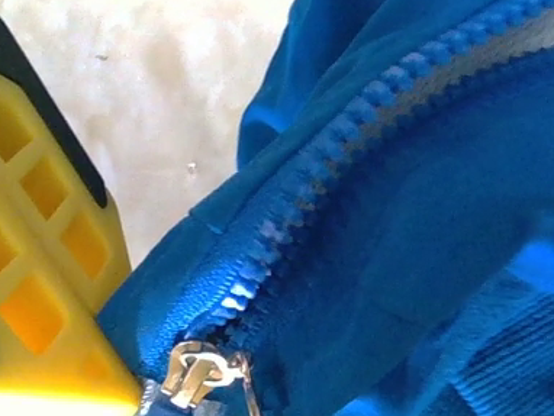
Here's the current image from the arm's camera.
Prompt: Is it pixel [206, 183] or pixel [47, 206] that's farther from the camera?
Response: Pixel [206, 183]

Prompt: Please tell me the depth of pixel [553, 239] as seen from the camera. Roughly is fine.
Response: Approx. 4 inches

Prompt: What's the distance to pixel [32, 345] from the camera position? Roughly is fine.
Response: Approx. 3 inches

